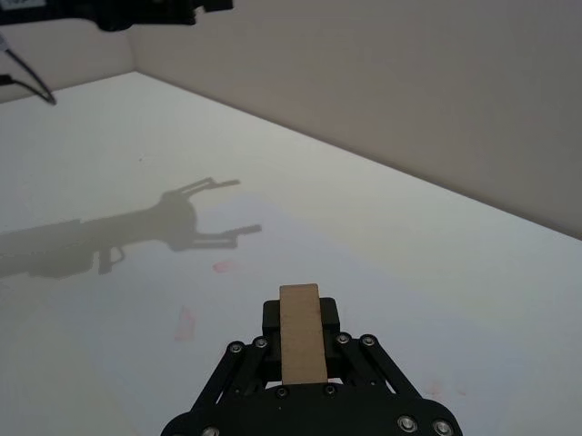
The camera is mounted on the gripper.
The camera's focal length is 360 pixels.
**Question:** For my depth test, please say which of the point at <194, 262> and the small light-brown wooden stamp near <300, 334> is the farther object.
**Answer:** point at <194, 262>

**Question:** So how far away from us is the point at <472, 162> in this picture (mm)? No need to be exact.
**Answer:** 376

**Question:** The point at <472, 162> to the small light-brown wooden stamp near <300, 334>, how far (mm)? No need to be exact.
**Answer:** 317

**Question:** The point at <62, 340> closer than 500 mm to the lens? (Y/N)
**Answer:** Y

